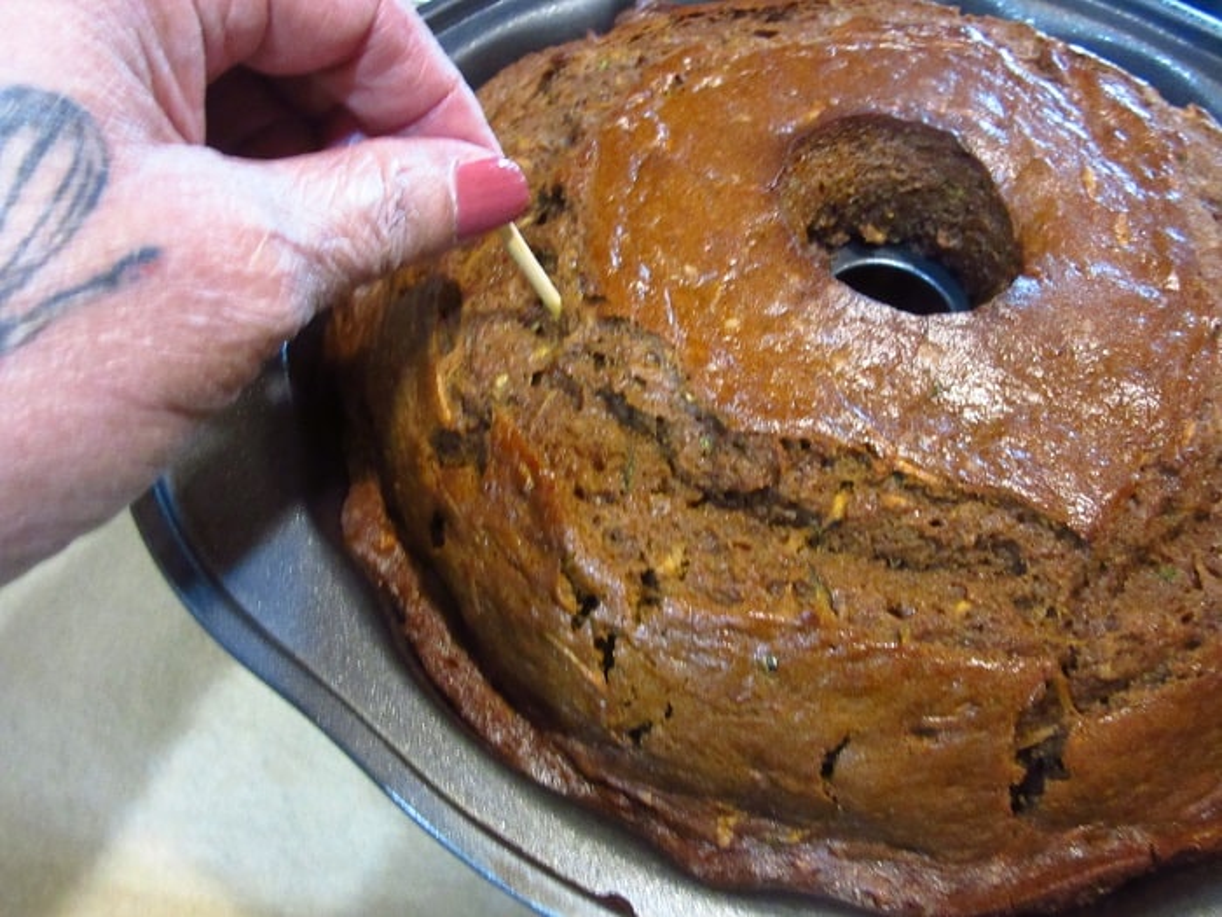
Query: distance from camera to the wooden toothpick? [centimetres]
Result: Close to 24.2 cm.
